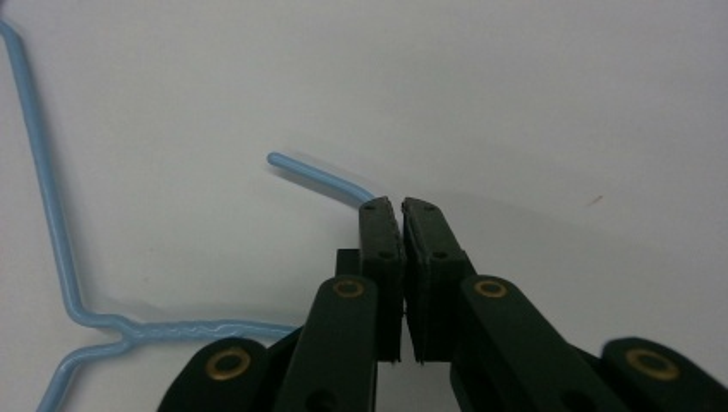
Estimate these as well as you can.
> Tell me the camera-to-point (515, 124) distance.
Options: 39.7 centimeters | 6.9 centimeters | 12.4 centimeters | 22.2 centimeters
12.4 centimeters
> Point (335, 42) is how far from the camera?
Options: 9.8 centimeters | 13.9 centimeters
13.9 centimeters
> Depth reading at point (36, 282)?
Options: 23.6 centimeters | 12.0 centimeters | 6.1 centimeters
12.0 centimeters
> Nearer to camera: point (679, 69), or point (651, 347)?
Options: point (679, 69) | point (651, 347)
point (651, 347)
